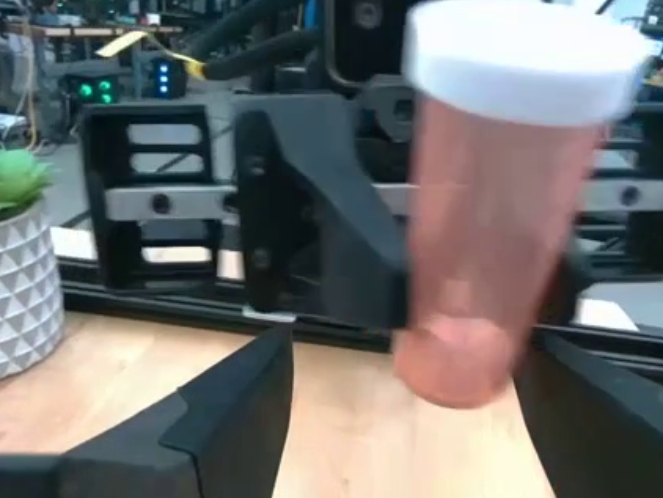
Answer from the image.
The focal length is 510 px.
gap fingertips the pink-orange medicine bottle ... 70 mm
